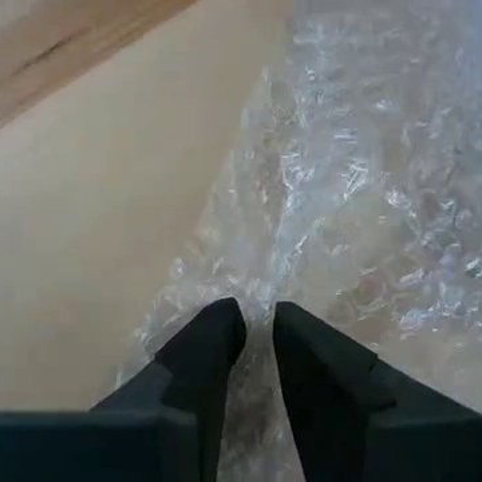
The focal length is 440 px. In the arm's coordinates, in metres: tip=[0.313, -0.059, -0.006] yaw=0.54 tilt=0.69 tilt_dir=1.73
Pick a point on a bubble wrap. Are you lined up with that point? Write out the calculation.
Bubble wrap: pixel (264, 273)
Spot straight below the gripper: (251, 320)
Offset right in the image ≈ 0.002 m
Offset up in the image ≈ 0.011 m
Image right, in the arm's axes = (cos(yaw), sin(yaw)) = (cos(0.54), sin(0.54)) = (0.858, 0.514)
Image up, in the arm's axes = (-sin(yaw), cos(yaw)) = (-0.514, 0.858)
Move = offset right × image right + offset up × image up = 0.002 × (0.858, 0.514) + 0.011 × (-0.514, 0.858) = (-0.004, 0.010) m
New position = tip + move = (0.313, -0.059) + (-0.004, 0.010) = (0.309, -0.049) m
Length of the move = √((-0.004)² + 0.010²) = 0.011 m
Lined up (within 0.02 m)? 0.011 < 0.02, so yes
